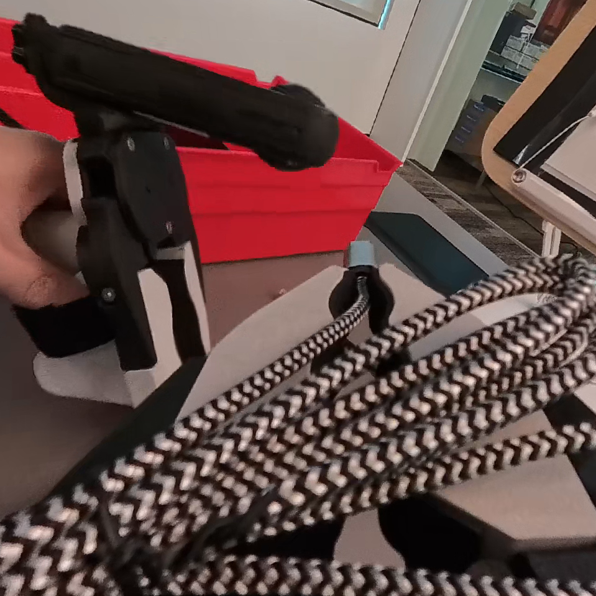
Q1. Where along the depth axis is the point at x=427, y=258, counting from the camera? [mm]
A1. Estimated at 554 millimetres.

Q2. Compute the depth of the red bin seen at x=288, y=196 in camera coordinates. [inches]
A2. 15.8 inches.

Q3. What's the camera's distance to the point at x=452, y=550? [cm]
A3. Roughly 6.5 centimetres.

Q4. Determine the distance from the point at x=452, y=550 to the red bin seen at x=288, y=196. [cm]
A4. About 35.5 centimetres, straight-line.

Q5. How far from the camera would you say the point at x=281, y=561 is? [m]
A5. I'd say 0.058 metres.

